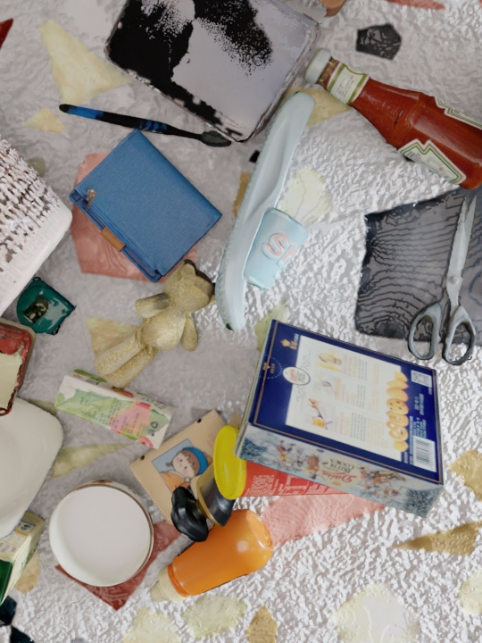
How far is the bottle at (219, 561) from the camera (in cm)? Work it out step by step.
Opposite edges: (156, 600), (261, 519)
Physical size: about 14.4 cm
Size in the image = sqrt((261 - 156)^2 + (600 - 519)^2) = 133 px
Focal length: about 820 px
Depth = focal length * physical size / size in the image = 820 * 14.4 / 133 = 88.8 cm
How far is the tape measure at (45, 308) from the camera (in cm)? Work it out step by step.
Opposite edges: (21, 292), (61, 324)
Physical size: about 5.6 cm
Size in the image = sqrt((61 - 21)^2 + (324 - 292)^2) = 51 px
Depth = focal length * physical size / size in the image = 820 * 5.6 / 51 = 90.0 cm
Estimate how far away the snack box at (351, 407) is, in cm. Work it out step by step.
Opposite edges: (250, 392), (442, 454)
Physical size: about 19.5 cm
Size in the image = sqrt((442 - 250)^2 + (454 - 392)^2) = 202 px
Depth = focal length * physical size / size in the image = 820 * 19.5 / 202 = 79.2 cm
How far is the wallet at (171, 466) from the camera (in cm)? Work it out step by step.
Opposite edges: (137, 481), (226, 422)
Physical size: about 11.6 cm
Size in the image = sqrt((226 - 137)^2 + (481 - 422)^2) = 107 px
Depth = focal length * physical size / size in the image = 820 * 11.6 / 107 = 88.9 cm
